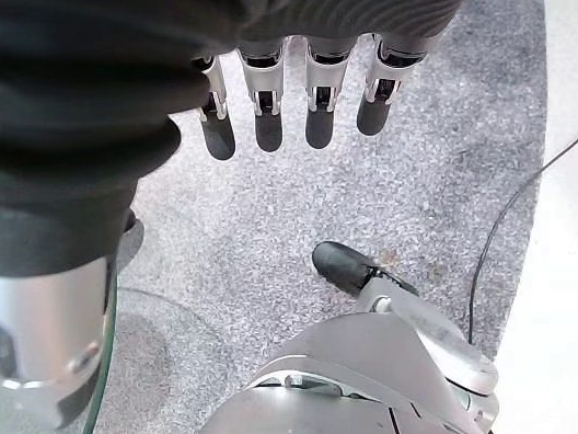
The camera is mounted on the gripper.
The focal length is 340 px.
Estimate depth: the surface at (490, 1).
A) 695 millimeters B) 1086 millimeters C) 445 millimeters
A)
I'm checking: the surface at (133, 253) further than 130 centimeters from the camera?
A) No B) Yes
A)
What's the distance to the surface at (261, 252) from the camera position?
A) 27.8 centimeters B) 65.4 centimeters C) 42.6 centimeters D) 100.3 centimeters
B)
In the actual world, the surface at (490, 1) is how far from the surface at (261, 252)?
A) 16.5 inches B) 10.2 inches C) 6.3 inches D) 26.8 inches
D)
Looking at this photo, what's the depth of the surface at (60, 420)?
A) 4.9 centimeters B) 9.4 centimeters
B)
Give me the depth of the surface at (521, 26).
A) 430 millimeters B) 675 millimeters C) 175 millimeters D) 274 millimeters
B)
